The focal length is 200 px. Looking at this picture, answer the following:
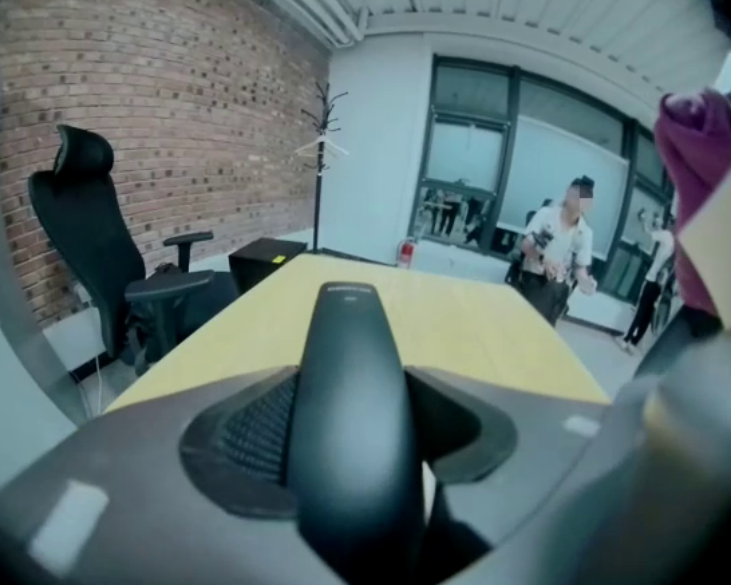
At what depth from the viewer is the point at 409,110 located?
153.9cm

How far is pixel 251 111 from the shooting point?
987 millimetres

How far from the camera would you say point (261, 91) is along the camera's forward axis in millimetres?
967

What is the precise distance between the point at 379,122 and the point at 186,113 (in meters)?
1.755

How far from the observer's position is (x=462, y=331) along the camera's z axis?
0.317 meters

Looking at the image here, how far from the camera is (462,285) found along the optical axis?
49.4 centimetres

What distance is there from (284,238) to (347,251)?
2.725ft

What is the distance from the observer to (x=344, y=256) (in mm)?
2452

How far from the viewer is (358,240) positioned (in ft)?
7.780

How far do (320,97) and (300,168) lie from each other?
0.828 meters

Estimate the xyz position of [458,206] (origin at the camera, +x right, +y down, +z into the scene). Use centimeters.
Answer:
(104.0, -92.1, 201.3)

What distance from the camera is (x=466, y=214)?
6.632ft

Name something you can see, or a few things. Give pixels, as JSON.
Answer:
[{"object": "telephone", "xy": [344, 366]}]

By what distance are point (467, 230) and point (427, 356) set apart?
2.255 meters

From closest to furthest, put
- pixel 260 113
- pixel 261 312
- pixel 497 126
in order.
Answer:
pixel 261 312 < pixel 260 113 < pixel 497 126

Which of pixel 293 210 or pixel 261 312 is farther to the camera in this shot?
pixel 293 210

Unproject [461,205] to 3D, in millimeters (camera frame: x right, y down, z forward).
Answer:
(1067, -932, 1998)

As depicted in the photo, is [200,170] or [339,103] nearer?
[200,170]
